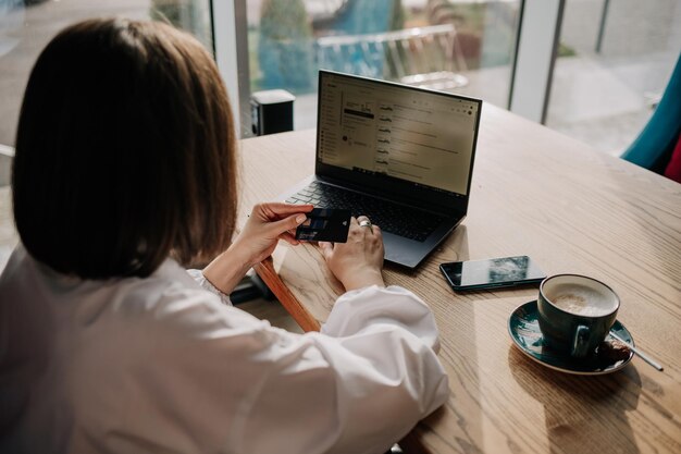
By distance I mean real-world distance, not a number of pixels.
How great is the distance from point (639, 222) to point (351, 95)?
2.05 feet

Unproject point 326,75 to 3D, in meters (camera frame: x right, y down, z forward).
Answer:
(-0.03, -0.31, 1.32)

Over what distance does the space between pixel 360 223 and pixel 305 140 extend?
1.95 ft

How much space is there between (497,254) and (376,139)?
0.34 metres

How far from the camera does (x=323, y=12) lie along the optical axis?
8.39ft

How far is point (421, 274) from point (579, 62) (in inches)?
93.9

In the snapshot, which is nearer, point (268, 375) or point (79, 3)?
point (268, 375)

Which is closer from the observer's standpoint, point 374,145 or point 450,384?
point 450,384

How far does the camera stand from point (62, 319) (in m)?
0.67

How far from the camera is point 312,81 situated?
272 centimetres

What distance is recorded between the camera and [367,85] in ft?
4.18

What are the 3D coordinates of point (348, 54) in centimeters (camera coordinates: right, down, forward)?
(4, -74, 278)

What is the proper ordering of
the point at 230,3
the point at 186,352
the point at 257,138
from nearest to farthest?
the point at 186,352 → the point at 257,138 → the point at 230,3

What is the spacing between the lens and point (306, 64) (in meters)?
2.65

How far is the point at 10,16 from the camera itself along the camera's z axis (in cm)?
191

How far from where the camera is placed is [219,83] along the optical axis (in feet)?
2.51

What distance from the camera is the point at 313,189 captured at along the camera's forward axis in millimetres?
1387

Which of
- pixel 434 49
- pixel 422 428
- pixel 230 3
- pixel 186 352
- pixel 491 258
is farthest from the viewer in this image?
pixel 434 49

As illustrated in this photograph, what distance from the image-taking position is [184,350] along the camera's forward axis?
67cm

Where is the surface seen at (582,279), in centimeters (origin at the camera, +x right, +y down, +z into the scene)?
(34, 7, 90)

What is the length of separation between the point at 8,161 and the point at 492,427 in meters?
1.88

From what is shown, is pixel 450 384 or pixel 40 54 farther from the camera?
pixel 450 384

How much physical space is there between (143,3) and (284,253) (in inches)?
50.7
